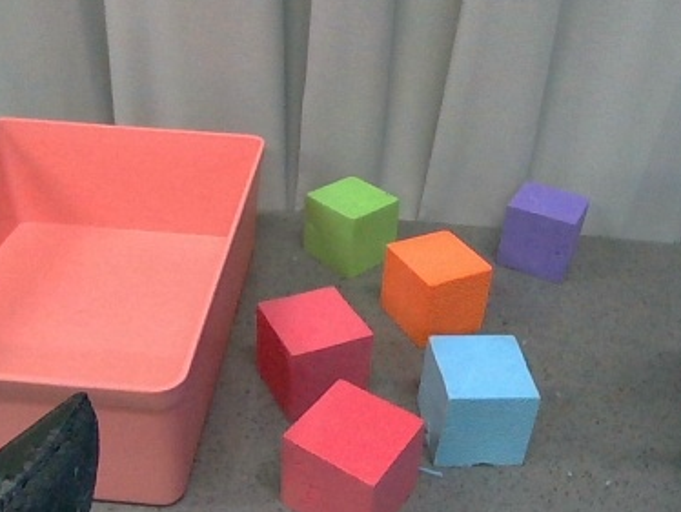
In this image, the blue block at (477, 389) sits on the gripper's right.
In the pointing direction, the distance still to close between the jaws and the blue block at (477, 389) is 27cm.
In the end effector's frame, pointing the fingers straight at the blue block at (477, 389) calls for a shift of 8cm to the right and 20cm down.
